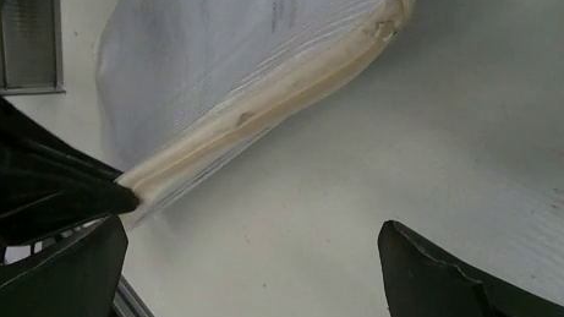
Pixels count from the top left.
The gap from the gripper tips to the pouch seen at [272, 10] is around seven inches.
